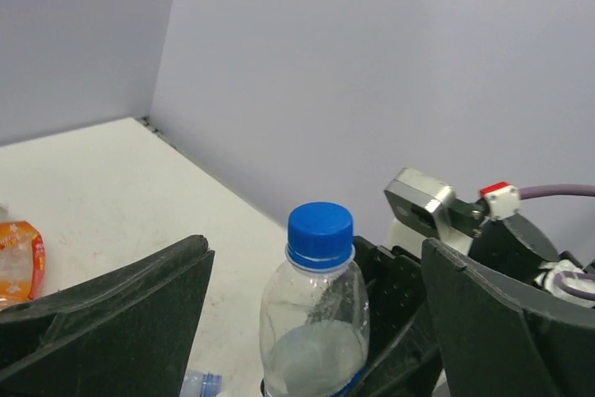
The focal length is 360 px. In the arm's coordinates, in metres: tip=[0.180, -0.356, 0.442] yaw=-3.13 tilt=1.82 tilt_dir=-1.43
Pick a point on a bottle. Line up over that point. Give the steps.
Bottle: at (314, 308)
Spot straight below the gripper: (302, 261)
Gap right in the image ≈ 0.015 m
Gap up in the image ≈ -0.006 m
Image right, in the arm's axes = (cos(yaw), sin(yaw)) = (cos(-3.13), sin(-3.13)) = (-1.000, -0.012)
Image up, in the arm's axes = (-sin(yaw), cos(yaw)) = (0.012, -1.000)
Move = gap right * image right + gap up * image up = 0.015 * (-1.000, -0.012) + (-0.006) * (0.012, -1.000) = (-0.015, 0.006) m
Target = tip + move = (0.180, -0.356) + (-0.015, 0.006) = (0.165, -0.350) m
Length of the move = sqrt((-0.015)^2 + 0.006^2) = 0.016 m
Already lined up (within 0.02 m)? 0.016 < 0.02, so yes
